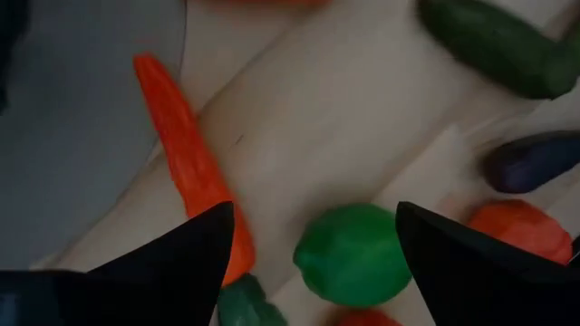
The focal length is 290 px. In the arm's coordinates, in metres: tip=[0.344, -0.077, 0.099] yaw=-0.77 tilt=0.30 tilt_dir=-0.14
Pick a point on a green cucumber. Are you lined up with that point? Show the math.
Green cucumber: pixel (492, 41)
Spot straight below the gripper: (270, 166)
Offset right in the picture ~ 0.145 m
Offset up in the picture ~ 0.085 m
Picture right, in the arm's axes = (cos(yaw), sin(yaw)) = (cos(-0.77), sin(-0.77)) = (0.718, -0.696)
Picture up, in the arm's axes = (-sin(yaw), cos(yaw)) = (0.696, 0.718)
Move = offset right * picture right + offset up * picture up = 0.145 * (0.718, -0.696) + 0.085 * (0.696, 0.718) = (0.163, -0.040) m
New position = tip + move = (0.344, -0.077) + (0.163, -0.040) = (0.507, -0.117) m
Length of the move = sqrt(0.163**2 + (-0.040)**2) = 0.168 m
Lined up (within 0.02 m)? 0.168 >= 0.02, so no
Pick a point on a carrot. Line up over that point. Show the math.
Carrot: pixel (196, 175)
Spot straight below the gripper: (270, 166)
Offset right in the picture ~ -0.049 m
Offset up in the picture ~ 0.001 m
Picture right, in the arm's axes = (cos(yaw), sin(yaw)) = (cos(-0.77), sin(-0.77)) = (0.718, -0.696)
Picture up, in the arm's axes = (-sin(yaw), cos(yaw)) = (0.696, 0.718)
Move = offset right * picture right + offset up * picture up = -0.049 * (0.718, -0.696) + 0.001 * (0.696, 0.718) = (-0.034, 0.035) m
New position = tip + move = (0.344, -0.077) + (-0.034, 0.035) = (0.310, -0.042) m
Length of the move = sqrt((-0.034)**2 + 0.035**2) = 0.049 m
Lined up already (within 0.02 m)? 0.049 >= 0.02, so no
